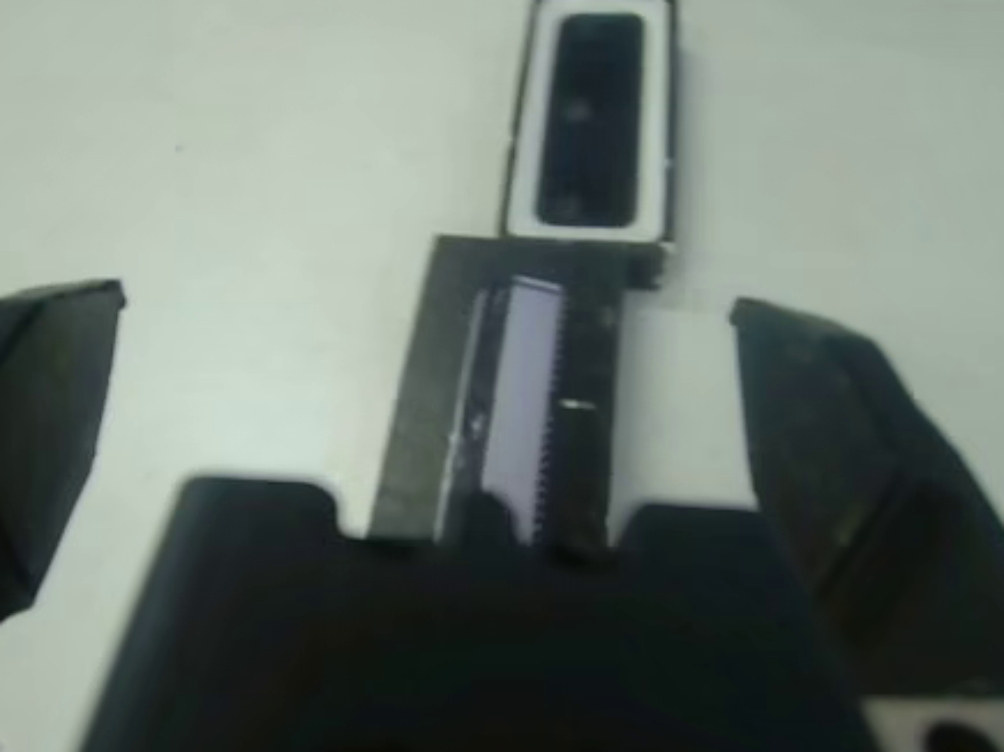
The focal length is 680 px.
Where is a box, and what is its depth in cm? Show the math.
Location: (538, 121)
Endpoints: (514, 135), (675, 140)
Apparent span = sqrt((675 - 514)^2 + (140 - 135)^2) = 161 px
Actual span ≈ 4.8 cm
Depth = focal length * actual span / apparent span = 680 * 4.8 / 161 = 20.3 cm
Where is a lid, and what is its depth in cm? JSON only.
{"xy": [518, 414], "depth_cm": 16.5}
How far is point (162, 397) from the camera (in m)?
0.213
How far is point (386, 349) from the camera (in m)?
0.210
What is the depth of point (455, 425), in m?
0.166
